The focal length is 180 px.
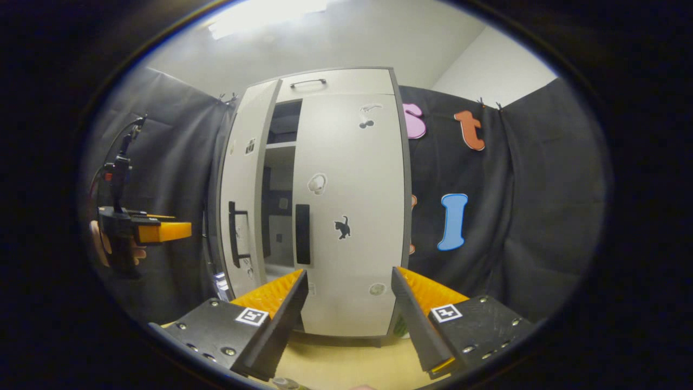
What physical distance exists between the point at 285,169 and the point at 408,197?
531 millimetres

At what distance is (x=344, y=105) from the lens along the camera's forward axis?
1.315 feet

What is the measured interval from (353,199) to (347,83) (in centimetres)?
39.7

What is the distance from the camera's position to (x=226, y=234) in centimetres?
37.8

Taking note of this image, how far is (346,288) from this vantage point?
0.373 metres

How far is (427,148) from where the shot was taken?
72.0cm

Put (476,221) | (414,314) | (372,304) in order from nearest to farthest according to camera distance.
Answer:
(414,314) → (372,304) → (476,221)

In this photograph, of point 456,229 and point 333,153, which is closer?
point 333,153

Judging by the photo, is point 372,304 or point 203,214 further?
point 203,214

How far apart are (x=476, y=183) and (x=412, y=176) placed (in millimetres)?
373

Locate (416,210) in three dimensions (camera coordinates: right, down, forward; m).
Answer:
(0.307, 0.058, 0.728)

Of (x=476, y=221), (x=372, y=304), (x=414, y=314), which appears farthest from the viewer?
(x=476, y=221)

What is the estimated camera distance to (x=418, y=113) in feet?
2.365

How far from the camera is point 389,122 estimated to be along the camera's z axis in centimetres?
38.6

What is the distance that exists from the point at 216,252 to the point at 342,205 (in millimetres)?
965

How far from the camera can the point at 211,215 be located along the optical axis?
31.34 inches

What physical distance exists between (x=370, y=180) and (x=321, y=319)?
0.448m

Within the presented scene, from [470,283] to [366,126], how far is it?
3.457ft

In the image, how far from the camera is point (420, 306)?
0.077m

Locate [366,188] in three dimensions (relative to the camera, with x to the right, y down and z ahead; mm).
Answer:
(41, -27, 382)

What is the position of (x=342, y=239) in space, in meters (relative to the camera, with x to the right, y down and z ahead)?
(-0.011, 0.101, 0.380)

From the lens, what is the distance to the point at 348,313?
0.369m

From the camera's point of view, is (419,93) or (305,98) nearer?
(305,98)
